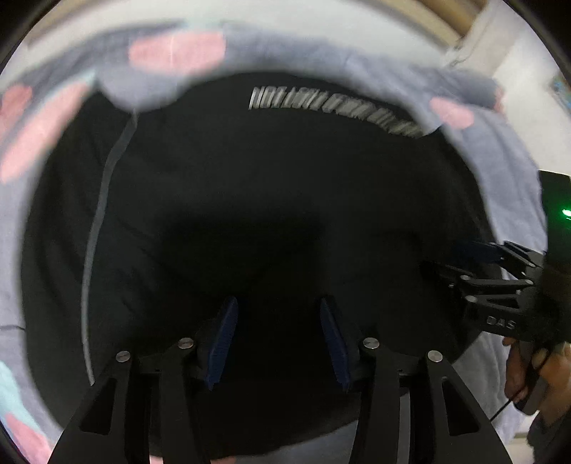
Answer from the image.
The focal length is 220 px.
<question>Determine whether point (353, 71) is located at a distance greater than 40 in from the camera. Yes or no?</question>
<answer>no</answer>
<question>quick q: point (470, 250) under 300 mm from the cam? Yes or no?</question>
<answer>yes</answer>
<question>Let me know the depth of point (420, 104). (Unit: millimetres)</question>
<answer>405 mm</answer>
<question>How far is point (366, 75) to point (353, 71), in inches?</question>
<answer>1.4 in</answer>
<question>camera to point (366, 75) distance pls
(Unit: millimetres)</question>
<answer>403 mm</answer>
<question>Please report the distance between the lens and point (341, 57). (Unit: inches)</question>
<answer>15.7 in</answer>
